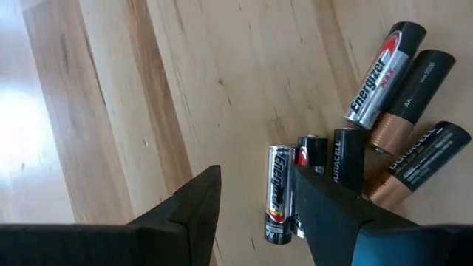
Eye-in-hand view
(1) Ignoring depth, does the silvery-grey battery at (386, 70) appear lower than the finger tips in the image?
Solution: No.
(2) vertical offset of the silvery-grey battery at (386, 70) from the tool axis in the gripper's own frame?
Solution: Shift 46 mm up.
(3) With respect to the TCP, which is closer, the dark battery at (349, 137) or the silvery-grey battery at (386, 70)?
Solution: The dark battery, it's closer.
